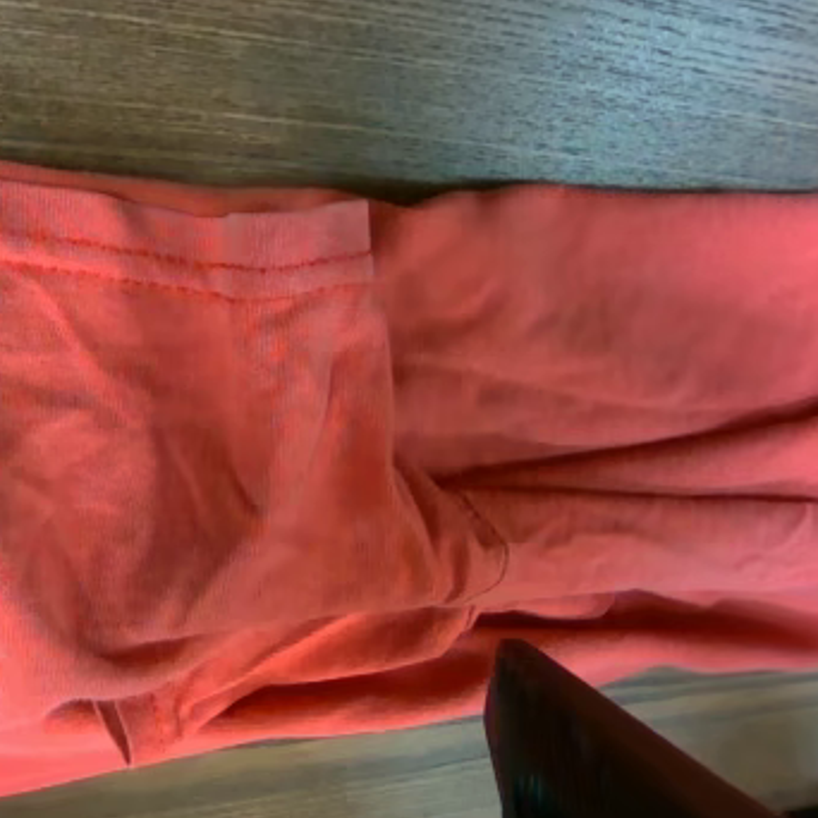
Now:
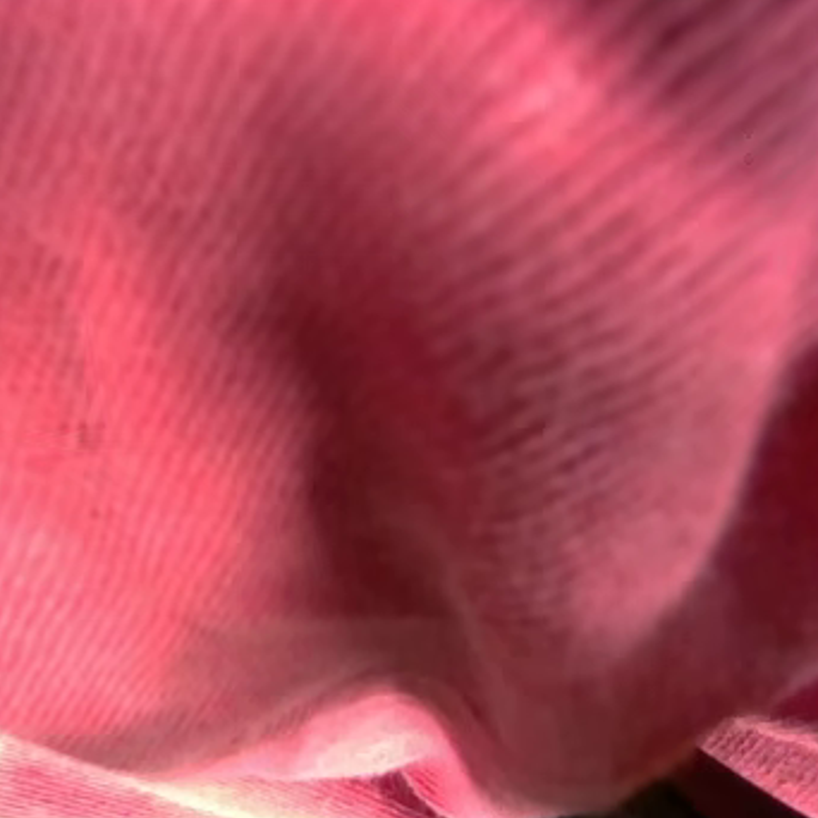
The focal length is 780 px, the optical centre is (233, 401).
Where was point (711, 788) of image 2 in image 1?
on the gripper
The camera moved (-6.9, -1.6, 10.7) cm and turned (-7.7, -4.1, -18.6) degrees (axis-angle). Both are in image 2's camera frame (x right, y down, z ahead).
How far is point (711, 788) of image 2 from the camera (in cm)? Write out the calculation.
Match in image 1: it moves with the camera, so can't triangulate
Estimated depth ≈ 6.0 cm
